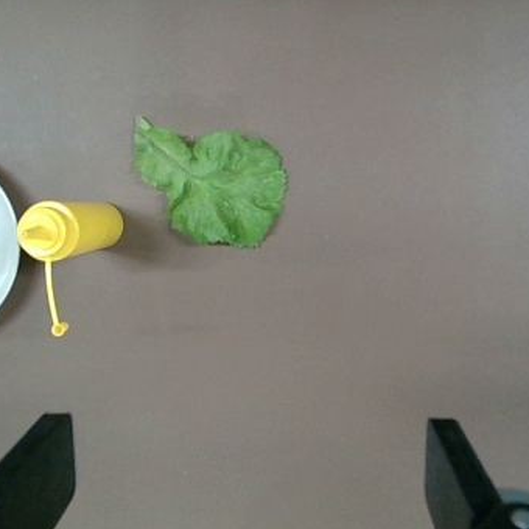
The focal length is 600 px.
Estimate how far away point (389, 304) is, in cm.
61.2
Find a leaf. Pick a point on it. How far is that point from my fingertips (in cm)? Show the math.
Where the fingertips would meet: pixel (255, 431), depth: about 16.4 cm
Leaf: pixel (223, 185), depth: about 59.9 cm
Ahead = object depth - fingertip depth = 59.9 - 16.4 = 43.5 cm
Right of the fingertips: about -6.0 cm
Down from the fingertips: about -8.6 cm
Distance = sqrt(ahead^2 + right^2 + down^2) = sqrt(43.5^2 + (-6.0)^2 + (-8.6)^2) = 44.7 cm
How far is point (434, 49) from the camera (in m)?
0.606
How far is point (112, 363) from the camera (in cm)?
61.4
